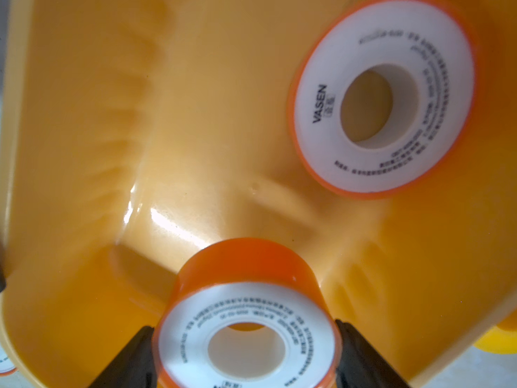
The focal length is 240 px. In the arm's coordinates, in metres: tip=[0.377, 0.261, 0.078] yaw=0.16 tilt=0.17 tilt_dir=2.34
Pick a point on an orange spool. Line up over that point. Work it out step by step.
Orange spool: pixel (309, 351)
Spot straight below the gripper: (257, 255)
Gap right in the image ≈ 0.025 m
Gap up in the image ≈ -0.004 m
Image right, in the arm's axes = (cos(yaw), sin(yaw)) = (cos(0.16), sin(0.16)) = (0.987, 0.159)
Image up, in the arm's axes = (-sin(yaw), cos(yaw)) = (-0.159, 0.987)
Move = gap right × image right + gap up × image up = 0.025 × (0.987, 0.159) + (-0.004) × (-0.159, 0.987) = (0.025, 0.000) m
Target = tip + move = (0.377, 0.261) + (0.025, 0.000) = (0.402, 0.261) m
Distance to move = √(0.025² + 0.000²) = 0.025 m
Lined up before the move (within 0.02 m)? 0.025 ≥ 0.02, so no
